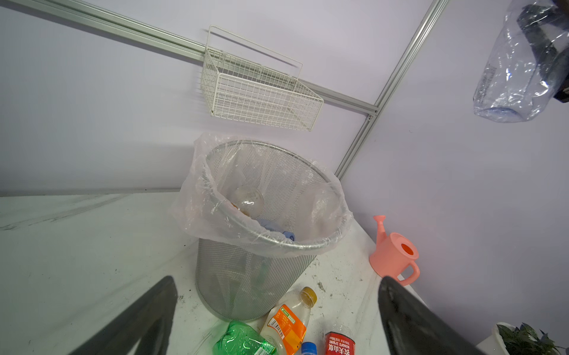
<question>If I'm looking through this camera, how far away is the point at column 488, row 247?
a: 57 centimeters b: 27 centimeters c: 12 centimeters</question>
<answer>a</answer>
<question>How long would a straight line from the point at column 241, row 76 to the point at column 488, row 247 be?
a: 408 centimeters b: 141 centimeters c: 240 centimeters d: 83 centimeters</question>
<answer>d</answer>
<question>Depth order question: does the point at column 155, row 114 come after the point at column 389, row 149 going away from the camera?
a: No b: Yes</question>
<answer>a</answer>
